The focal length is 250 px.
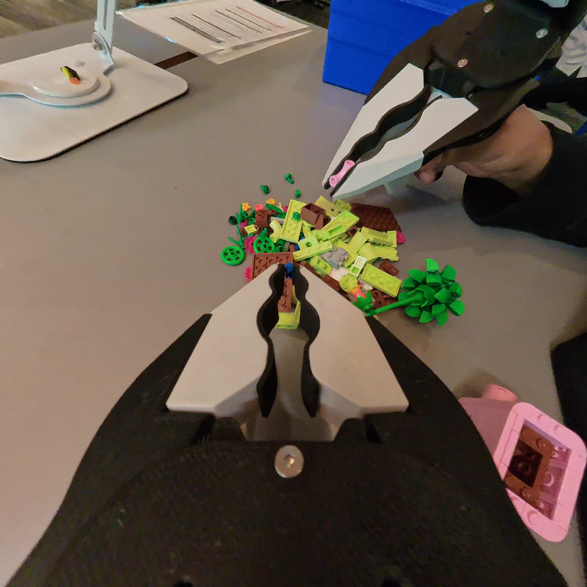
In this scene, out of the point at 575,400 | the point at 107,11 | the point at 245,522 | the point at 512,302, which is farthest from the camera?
the point at 107,11

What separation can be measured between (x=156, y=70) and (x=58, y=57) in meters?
0.11

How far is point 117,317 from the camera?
6.58 inches

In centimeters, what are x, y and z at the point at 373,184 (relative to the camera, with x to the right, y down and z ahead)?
(5.9, -8.0, 18.1)

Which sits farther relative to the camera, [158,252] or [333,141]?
[333,141]

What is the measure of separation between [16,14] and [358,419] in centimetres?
337.3

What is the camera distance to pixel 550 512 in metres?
0.11

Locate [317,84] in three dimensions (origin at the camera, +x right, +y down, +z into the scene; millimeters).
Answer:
(38, -325, 384)

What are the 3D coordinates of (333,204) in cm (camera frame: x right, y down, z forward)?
(3.7, -8.3, 23.0)

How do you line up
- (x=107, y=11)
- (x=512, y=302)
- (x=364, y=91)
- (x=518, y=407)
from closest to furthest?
(x=518, y=407) → (x=512, y=302) → (x=107, y=11) → (x=364, y=91)

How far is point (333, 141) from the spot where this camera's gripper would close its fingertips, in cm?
24.6

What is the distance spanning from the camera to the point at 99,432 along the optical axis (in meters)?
0.06

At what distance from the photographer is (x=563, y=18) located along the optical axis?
0.484ft

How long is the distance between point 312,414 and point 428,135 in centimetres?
19.2

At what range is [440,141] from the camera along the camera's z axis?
0.528ft

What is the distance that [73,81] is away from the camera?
268 millimetres

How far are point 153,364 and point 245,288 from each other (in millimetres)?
49

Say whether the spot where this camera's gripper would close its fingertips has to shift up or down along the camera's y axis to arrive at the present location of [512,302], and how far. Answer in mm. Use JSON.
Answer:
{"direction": "down", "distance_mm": 22}

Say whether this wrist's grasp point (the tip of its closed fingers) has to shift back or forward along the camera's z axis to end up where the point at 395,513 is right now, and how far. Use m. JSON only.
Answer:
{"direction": "back", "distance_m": 0.109}

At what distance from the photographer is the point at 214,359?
7.7 centimetres

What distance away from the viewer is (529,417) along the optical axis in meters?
0.12

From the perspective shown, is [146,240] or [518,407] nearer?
[518,407]

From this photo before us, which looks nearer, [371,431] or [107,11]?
[371,431]

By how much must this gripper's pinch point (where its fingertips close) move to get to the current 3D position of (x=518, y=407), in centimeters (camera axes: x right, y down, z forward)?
(11.0, 7.0, -3.2)

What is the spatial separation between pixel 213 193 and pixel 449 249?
24.0 cm

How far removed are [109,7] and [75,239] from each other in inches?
10.53

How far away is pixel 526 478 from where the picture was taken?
122 mm
